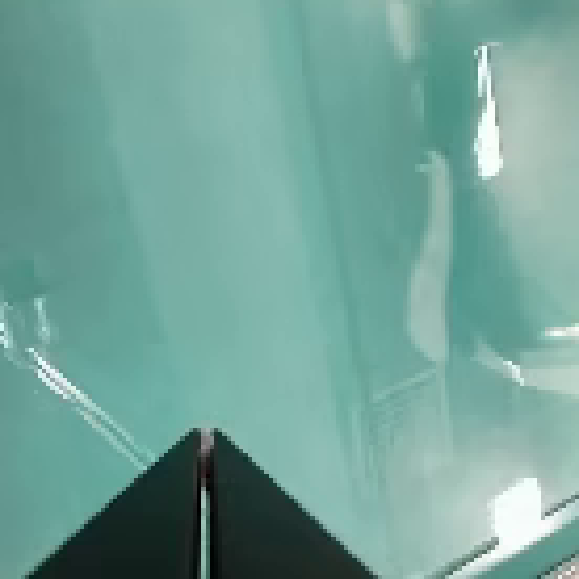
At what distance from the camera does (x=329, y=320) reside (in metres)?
0.358

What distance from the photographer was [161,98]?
0.994 ft

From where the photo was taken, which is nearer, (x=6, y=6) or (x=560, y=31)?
(x=6, y=6)

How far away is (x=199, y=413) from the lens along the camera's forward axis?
1.112 ft

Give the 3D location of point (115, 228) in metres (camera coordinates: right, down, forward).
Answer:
(-0.053, -0.019, 0.306)

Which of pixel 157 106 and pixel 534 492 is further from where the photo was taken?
pixel 534 492

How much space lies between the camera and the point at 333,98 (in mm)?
335

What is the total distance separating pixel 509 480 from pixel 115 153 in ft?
0.741

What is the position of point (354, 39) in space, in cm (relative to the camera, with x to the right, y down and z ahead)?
(2.1, -8.2, 33.3)

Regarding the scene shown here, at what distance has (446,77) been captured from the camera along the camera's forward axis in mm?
357

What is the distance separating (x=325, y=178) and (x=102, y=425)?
0.363ft

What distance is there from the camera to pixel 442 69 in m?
0.356

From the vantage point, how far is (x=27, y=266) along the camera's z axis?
294 mm

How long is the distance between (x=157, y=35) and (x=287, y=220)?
3.02 inches

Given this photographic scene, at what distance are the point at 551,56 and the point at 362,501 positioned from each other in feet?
0.590

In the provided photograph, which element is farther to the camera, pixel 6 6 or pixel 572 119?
pixel 572 119

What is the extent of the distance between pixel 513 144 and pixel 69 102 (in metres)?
0.174

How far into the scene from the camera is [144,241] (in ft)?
1.024

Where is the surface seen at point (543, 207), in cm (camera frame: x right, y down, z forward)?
(9.7, -3.1, 39.7)

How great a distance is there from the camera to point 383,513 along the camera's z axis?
39.5cm

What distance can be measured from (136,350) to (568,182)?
0.611ft
